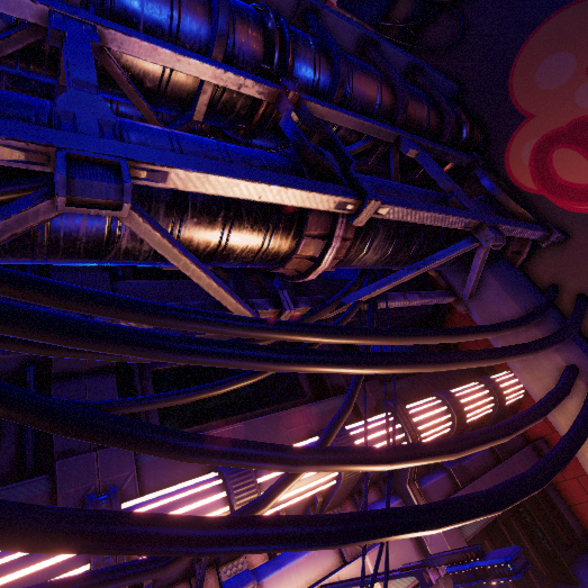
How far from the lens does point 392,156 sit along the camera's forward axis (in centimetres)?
685

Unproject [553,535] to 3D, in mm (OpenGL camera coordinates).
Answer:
(6034, -5568, -8805)

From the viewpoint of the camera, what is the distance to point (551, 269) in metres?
7.42

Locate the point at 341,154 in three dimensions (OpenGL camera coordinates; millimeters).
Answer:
(587, 1744, -4353)

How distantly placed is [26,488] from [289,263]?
405 cm

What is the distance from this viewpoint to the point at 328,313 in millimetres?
4950

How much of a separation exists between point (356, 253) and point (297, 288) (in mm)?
1160

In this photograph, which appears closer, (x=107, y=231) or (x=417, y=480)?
(x=107, y=231)

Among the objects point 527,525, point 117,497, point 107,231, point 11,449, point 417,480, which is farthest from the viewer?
point 527,525

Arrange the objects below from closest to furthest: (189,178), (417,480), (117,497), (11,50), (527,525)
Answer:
1. (189,178)
2. (11,50)
3. (117,497)
4. (417,480)
5. (527,525)

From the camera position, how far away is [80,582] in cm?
239

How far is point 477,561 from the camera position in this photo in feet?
10.6

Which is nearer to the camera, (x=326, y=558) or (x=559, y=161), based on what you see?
(x=326, y=558)

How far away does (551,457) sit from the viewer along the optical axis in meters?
3.81

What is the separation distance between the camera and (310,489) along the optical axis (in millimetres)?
5568

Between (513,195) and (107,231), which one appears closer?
(107,231)

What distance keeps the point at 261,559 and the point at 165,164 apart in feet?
18.5

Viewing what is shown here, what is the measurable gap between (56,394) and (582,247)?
9.58 metres

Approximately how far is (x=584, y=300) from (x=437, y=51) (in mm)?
6769

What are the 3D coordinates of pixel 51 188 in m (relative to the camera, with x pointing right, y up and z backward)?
(-1.47, 0.65, -2.13)

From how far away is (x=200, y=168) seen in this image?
2.61m

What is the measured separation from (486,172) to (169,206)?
6897 mm

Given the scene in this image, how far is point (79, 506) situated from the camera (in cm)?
441
